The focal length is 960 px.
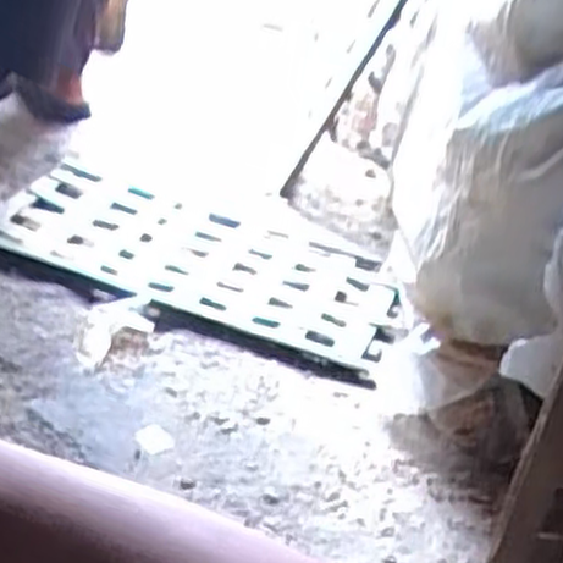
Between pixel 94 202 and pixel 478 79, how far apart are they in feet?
2.127

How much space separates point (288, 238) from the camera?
1385 mm

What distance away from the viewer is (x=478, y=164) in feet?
2.857

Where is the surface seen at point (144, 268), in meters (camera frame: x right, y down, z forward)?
(-0.178, -0.017, 1.244)

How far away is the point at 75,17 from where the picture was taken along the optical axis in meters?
2.119

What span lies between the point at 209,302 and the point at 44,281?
0.202 metres

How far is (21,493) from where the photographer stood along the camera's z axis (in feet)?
0.793

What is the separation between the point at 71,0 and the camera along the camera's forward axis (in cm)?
210.2

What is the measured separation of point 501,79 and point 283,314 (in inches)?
16.24

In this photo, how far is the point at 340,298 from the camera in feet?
4.192

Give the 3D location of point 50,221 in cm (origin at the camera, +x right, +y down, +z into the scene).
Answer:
(-31.6, -8.1, 130.6)

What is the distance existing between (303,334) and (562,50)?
0.469m

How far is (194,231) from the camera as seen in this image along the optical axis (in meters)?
1.375

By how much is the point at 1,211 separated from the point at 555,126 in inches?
31.44

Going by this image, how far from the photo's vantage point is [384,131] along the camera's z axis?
64.75 inches

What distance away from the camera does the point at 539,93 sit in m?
0.807

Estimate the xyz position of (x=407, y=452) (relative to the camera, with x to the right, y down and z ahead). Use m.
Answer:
(0.129, 0.178, 0.997)

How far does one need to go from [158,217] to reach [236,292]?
0.208 metres
